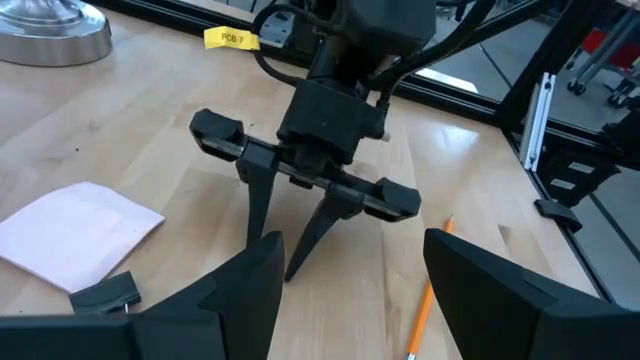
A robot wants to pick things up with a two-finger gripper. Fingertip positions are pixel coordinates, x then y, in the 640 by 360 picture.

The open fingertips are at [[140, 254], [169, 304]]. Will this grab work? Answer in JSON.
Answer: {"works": false, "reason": "misses"}

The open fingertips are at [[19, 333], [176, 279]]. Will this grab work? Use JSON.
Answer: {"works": true}

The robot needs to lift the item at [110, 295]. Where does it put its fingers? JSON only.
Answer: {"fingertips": [[95, 272], [119, 329]]}

